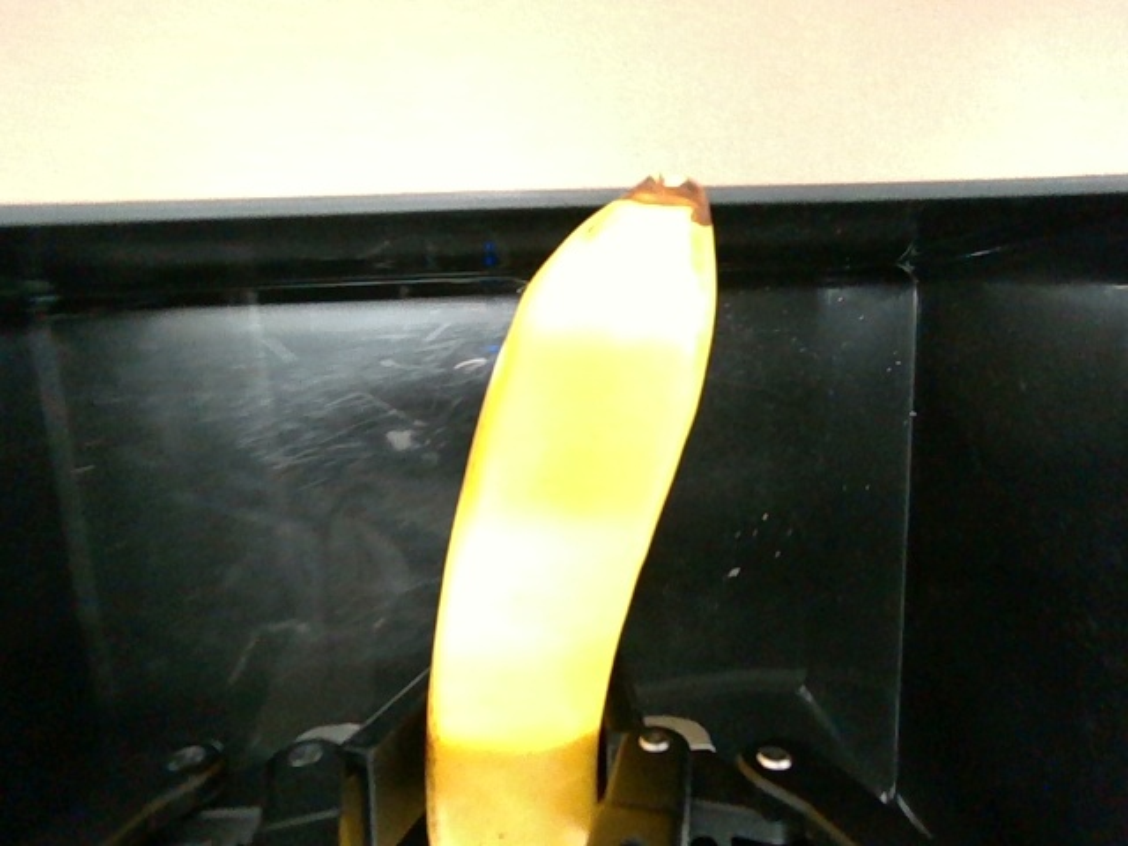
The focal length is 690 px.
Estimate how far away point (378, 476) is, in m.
0.24
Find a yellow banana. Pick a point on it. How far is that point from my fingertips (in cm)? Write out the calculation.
Where the fingertips would meet: at (526, 688), depth ≈ 16.4 cm
Yellow banana: at (564, 527), depth ≈ 11.6 cm
Ahead = object depth − fingertip depth = 11.6 − 16.4 = -4.8 cm
Right of the fingertips ≈ 1.0 cm
Down from the fingertips ≈ -4.6 cm
Total distance = √(ahead² + right² + down²) = √((-4.8)² + 1.0² + (-4.6)²) = 6.7 cm
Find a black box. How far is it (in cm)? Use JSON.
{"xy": [267, 476], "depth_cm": 23.6}
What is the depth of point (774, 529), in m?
0.26
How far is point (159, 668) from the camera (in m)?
0.24
